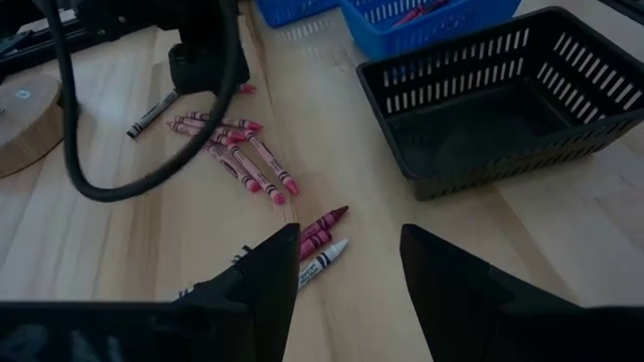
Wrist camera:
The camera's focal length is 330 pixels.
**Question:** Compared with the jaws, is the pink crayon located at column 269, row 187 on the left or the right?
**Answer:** Left.

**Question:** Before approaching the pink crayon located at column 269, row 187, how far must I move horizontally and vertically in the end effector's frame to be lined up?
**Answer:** Left 5.4 cm, then down 3.5 cm.

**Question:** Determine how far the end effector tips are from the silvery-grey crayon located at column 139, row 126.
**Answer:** 31.8 cm.

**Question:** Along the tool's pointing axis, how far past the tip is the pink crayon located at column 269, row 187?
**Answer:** 14.3 cm.

